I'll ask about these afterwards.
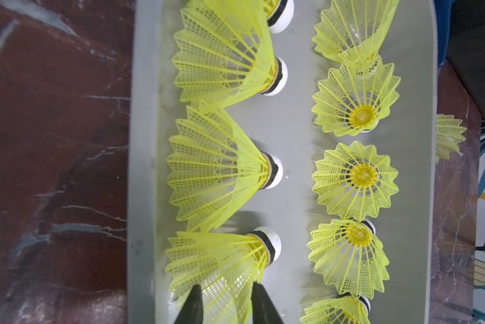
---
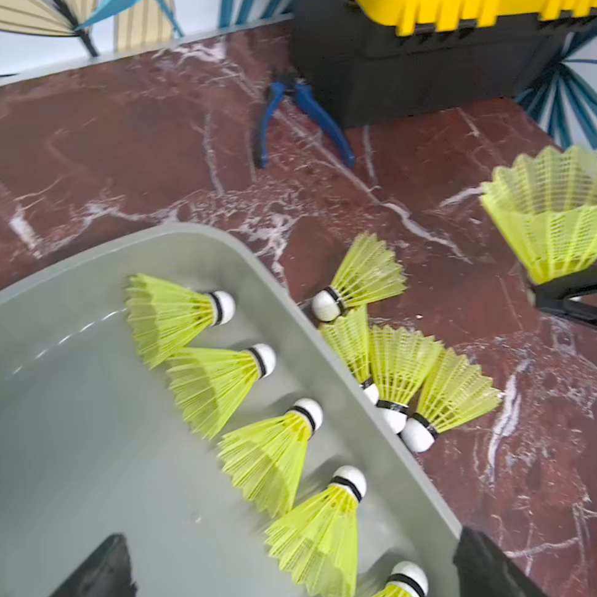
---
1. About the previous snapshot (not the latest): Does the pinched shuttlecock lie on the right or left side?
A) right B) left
A)
